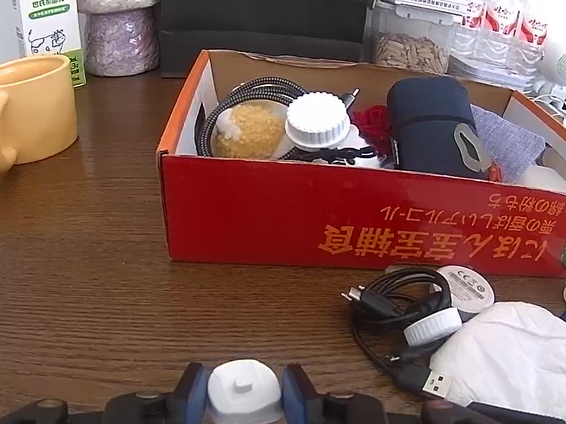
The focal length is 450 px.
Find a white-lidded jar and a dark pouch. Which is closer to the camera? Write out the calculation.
White-lidded jar: at (319, 120), depth ≈ 26.2 cm
Dark pouch: at (431, 126), depth ≈ 31.7 cm
Comparison: 26.2 < 31.7
Closer: white-lidded jar
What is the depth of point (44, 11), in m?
0.438
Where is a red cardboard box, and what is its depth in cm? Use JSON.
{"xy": [370, 235], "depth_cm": 24.6}
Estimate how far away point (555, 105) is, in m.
0.594
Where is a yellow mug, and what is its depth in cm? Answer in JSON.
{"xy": [25, 114], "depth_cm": 33.0}
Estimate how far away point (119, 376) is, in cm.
20.3
